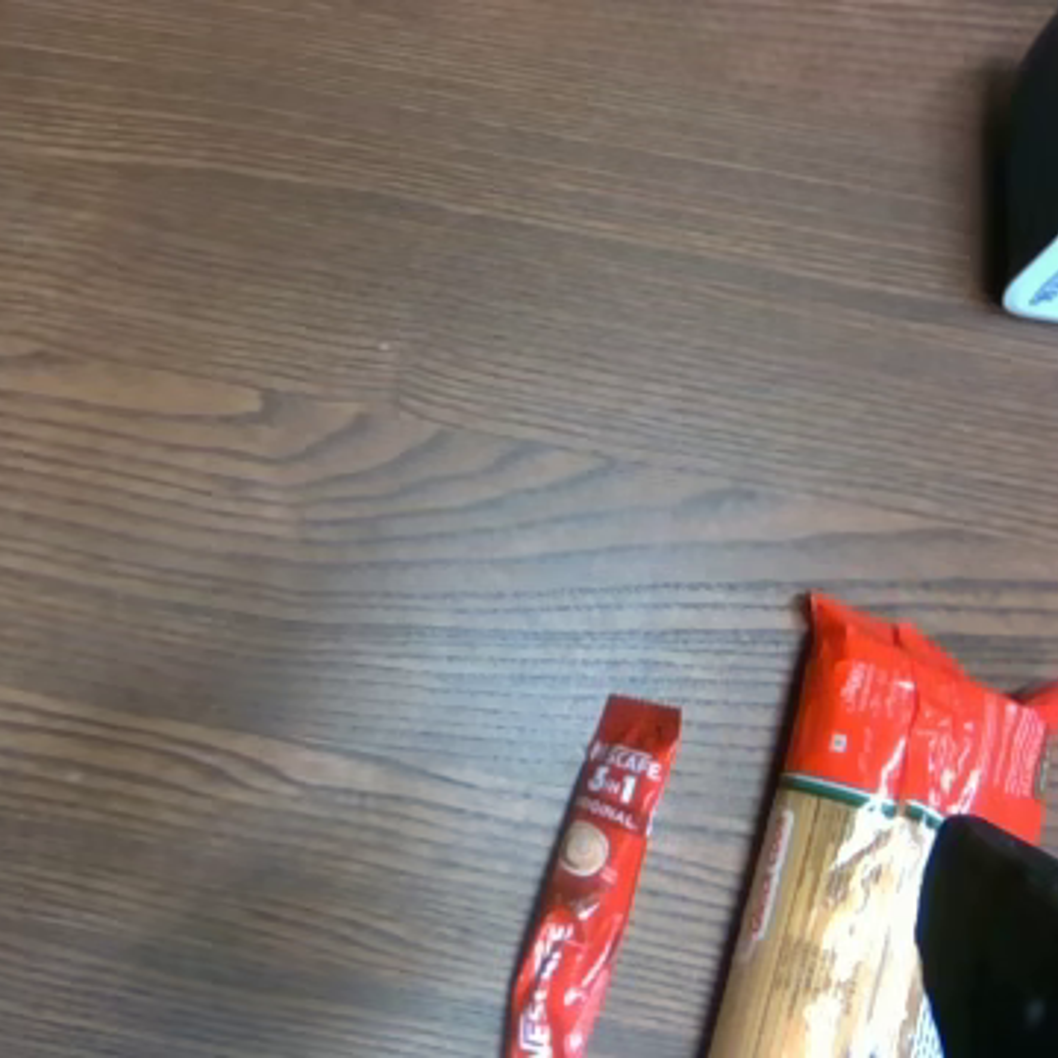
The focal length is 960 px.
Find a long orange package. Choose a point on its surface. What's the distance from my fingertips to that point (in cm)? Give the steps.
Where the fingertips would meet: pixel (395, 869), depth ≈ 9.5 cm
Long orange package: pixel (559, 988), depth ≈ 30.5 cm
Forward = object depth - fingertip depth = 30.5 - 9.5 = 21.0 cm
Right of the fingertips ≈ 5.1 cm
Down from the fingertips ≈ 11.3 cm
Straight-line distance = sqrt(forward^2 + right^2 + down^2) = sqrt(21.0^2 + 5.1^2 + 11.3^2) = 24.4 cm
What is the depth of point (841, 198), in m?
0.385
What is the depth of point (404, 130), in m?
0.381
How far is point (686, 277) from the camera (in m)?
0.374
